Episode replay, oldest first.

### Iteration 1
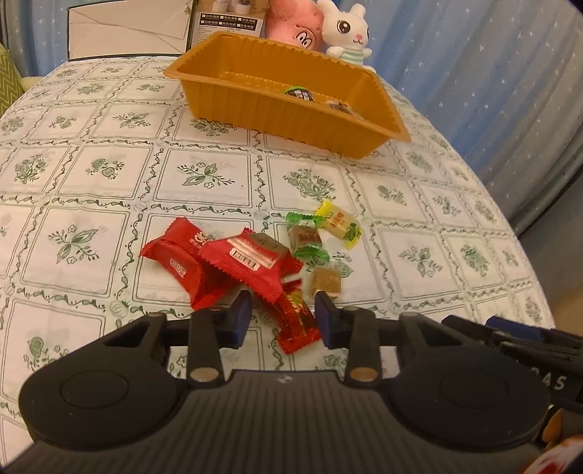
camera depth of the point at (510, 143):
0.760 m
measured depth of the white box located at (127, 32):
0.340 m
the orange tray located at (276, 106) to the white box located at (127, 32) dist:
0.384 m

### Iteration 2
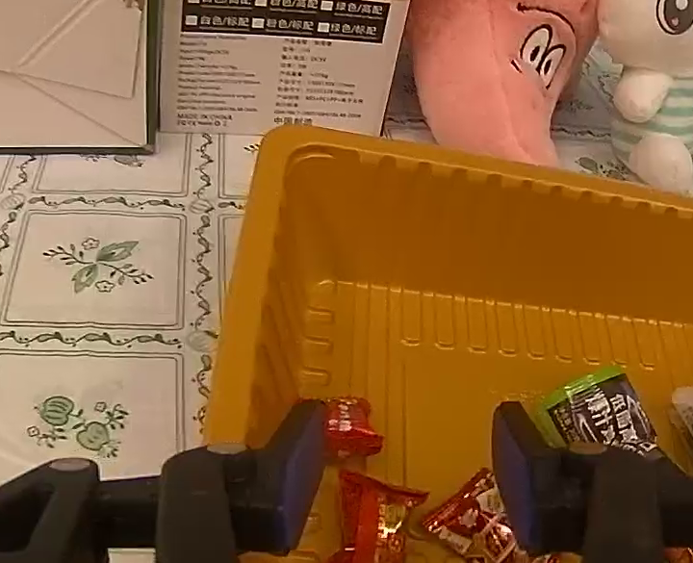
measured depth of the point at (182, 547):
0.076 m
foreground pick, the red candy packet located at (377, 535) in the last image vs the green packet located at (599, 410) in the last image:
the red candy packet
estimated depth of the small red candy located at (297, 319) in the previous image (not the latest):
0.154 m
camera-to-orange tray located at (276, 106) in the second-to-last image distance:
0.252 m
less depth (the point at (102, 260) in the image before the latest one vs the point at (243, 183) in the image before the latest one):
the point at (102, 260) in the image before the latest one
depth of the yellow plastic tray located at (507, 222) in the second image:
0.309 m
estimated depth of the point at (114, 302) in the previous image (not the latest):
0.144 m
